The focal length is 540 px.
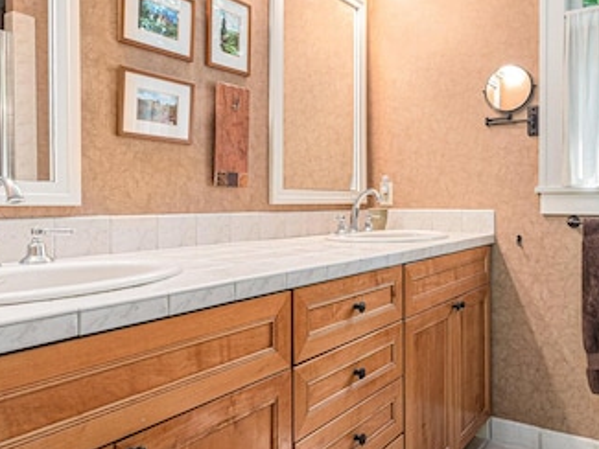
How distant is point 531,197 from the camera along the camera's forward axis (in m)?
2.11

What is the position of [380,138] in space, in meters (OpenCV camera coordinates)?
(0.39, -0.41, 2.53)

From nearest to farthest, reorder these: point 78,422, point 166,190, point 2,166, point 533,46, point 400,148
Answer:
point 78,422, point 2,166, point 166,190, point 533,46, point 400,148

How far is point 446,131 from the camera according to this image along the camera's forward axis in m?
2.32

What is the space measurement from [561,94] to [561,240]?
57 centimetres

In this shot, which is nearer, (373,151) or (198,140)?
(198,140)

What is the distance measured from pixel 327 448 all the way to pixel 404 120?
159 cm

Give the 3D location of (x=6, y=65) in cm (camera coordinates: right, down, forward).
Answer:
(-68, -38, 134)

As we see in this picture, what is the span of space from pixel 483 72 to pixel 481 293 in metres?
0.93

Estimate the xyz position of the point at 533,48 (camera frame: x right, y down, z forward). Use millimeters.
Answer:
(955, -717, 2070)

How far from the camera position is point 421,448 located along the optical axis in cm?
170

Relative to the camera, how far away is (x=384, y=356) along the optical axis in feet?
4.91

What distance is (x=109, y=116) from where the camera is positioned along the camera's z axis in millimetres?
1543

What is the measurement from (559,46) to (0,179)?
6.34 ft

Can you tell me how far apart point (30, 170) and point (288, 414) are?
0.85 meters

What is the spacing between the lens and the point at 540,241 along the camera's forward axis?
6.89 ft

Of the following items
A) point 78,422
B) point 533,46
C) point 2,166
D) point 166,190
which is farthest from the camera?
point 533,46

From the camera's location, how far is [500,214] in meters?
2.20

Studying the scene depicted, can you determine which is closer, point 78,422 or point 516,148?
point 78,422

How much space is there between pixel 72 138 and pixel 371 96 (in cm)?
148

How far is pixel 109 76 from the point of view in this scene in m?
1.54

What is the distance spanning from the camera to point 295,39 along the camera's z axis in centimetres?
215

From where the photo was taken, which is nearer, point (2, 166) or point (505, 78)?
point (2, 166)
